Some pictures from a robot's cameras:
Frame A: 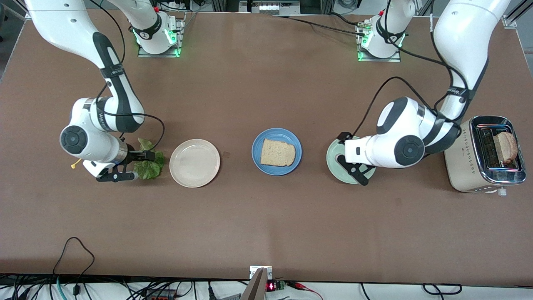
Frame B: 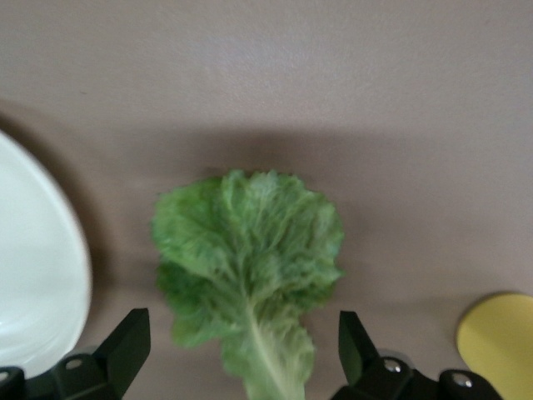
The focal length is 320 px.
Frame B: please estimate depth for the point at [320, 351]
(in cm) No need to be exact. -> 23
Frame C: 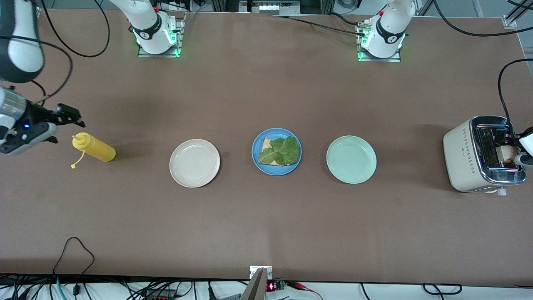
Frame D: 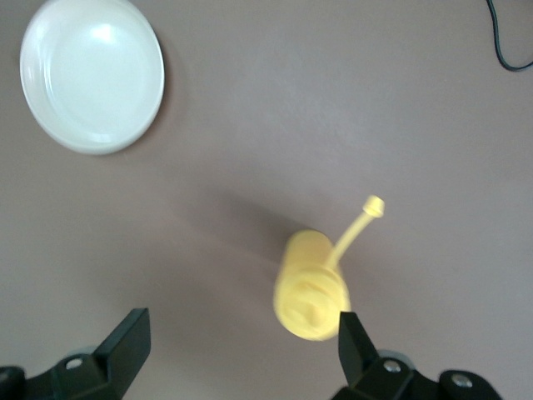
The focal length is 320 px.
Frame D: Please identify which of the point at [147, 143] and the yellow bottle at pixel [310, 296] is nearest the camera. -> yellow bottle at pixel [310, 296]
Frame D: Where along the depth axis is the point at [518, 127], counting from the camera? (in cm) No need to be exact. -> 39
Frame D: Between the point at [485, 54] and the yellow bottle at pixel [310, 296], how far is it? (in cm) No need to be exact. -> 36
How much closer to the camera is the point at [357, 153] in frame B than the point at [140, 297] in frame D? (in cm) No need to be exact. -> 29
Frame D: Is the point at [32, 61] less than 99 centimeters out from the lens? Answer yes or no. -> Yes.
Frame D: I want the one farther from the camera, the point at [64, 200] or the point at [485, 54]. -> point at [64, 200]
